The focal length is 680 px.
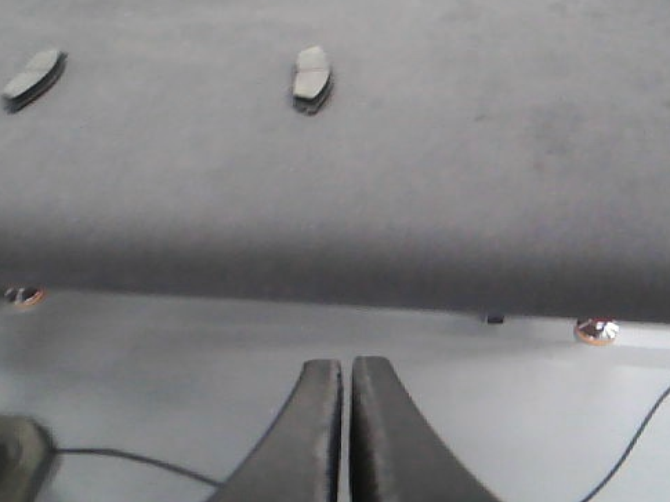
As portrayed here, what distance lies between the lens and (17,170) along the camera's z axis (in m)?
0.61

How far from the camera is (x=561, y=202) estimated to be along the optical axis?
0.53 metres

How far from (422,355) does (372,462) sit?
4.502 ft

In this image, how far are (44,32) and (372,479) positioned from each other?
2.799ft

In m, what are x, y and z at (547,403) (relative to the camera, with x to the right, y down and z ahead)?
(0.411, 0.296, 1.328)

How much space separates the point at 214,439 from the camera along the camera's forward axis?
1326 mm

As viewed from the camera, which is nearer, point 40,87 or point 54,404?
point 40,87

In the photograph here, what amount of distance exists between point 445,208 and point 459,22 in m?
0.31

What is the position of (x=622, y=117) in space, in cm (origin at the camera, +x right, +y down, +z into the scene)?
(25.1, -11.7, 59.4)

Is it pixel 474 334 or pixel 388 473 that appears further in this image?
pixel 474 334

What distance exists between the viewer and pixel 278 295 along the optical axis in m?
0.53

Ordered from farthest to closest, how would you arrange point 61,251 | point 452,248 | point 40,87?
point 40,87, point 61,251, point 452,248

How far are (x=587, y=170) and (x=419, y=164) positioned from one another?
135 mm

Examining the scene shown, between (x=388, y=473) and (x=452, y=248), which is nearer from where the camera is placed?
(x=388, y=473)

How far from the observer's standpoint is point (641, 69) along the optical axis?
0.65 metres

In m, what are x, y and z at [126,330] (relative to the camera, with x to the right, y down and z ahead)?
(-0.469, 0.179, 1.552)

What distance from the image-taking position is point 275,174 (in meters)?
0.58

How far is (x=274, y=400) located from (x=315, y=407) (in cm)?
132.0

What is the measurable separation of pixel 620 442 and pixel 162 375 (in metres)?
0.91

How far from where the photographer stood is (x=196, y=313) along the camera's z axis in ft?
5.13

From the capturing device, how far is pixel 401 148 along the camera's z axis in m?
0.59

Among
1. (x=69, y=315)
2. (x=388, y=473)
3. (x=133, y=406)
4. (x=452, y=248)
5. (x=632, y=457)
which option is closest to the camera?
(x=388, y=473)

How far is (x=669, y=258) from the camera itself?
491mm
